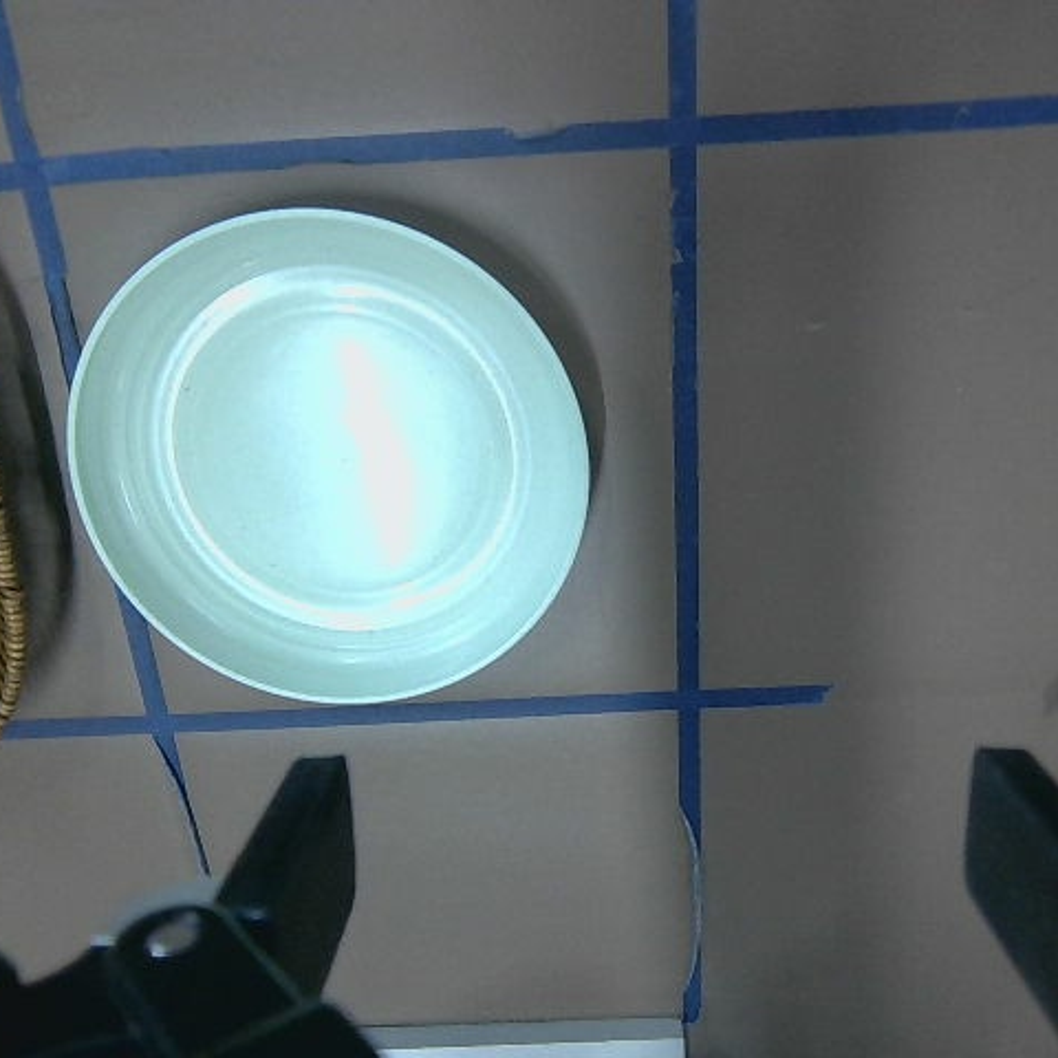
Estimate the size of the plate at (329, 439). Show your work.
Actual size ≈ 19.6 cm
Edge pixels: (69, 456), (587, 456)
Size in pixels = 587 − 69 = 518 px
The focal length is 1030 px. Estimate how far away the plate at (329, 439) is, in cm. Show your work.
Distance from the camera = focal length × actual size ÷ size in pixels = 1030 × 19.6 ÷ 518 = 39.0 cm
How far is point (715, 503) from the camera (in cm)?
42.4
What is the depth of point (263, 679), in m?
0.427
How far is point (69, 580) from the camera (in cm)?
43.7
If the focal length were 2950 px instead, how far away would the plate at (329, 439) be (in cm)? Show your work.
Distance from the camera = focal length × actual size ÷ size in pixels = 2950 × 19.6 ÷ 518 = 111.6 cm
